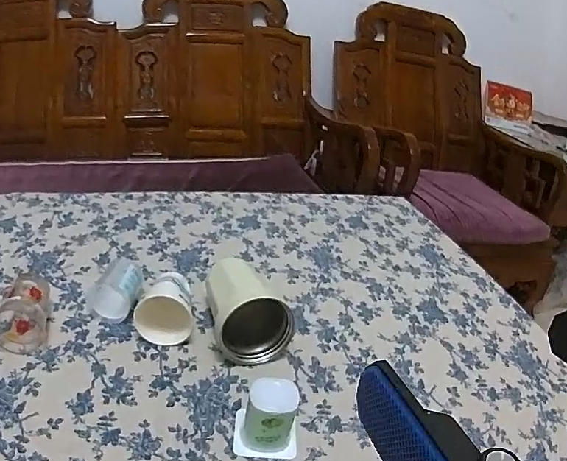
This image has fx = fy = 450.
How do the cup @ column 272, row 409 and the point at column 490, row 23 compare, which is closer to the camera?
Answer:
the cup @ column 272, row 409
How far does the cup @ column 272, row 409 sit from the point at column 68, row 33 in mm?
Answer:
1507 millimeters
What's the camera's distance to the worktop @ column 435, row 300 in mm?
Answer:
706 millimeters
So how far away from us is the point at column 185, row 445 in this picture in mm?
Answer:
395 millimeters
